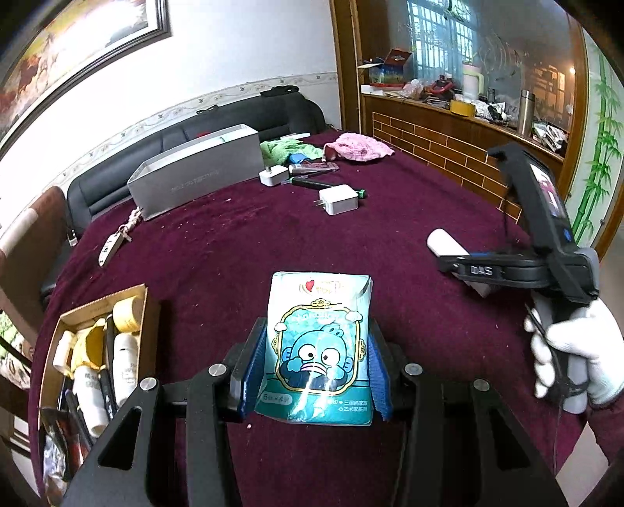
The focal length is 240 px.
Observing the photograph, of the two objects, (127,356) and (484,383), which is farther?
(127,356)

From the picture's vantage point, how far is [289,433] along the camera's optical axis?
15.1 cm

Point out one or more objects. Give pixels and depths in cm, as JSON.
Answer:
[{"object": "green-capped marker", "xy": [332, 185], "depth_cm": 39.3}, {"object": "grey box", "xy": [195, 172], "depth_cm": 40.0}, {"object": "light-blue tissue pack", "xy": [318, 343], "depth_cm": 9.6}, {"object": "green cloth", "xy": [285, 150], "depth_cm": 52.2}, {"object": "cardboard box", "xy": [146, 296], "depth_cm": 21.7}, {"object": "pink cloth", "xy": [359, 146], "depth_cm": 46.9}]

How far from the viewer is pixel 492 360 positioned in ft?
0.542

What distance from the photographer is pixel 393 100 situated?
95.3 cm

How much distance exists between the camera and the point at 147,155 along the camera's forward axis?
104.8 cm

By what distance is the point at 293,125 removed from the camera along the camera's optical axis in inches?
52.82

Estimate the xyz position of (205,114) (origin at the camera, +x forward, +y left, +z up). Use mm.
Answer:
(1166, 670, 931)

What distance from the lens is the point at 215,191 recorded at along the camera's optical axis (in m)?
0.446

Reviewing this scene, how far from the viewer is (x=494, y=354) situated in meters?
0.169

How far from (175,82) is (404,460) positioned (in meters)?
1.820

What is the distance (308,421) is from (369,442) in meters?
0.103

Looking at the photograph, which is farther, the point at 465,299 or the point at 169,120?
the point at 169,120

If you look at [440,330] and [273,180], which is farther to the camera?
[273,180]

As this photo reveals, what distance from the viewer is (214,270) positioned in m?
0.288

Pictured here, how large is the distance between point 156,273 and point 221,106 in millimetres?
1449

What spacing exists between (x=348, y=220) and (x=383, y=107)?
3.644ft

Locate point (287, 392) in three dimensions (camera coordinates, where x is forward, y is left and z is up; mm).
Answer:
(86, 10, -51)
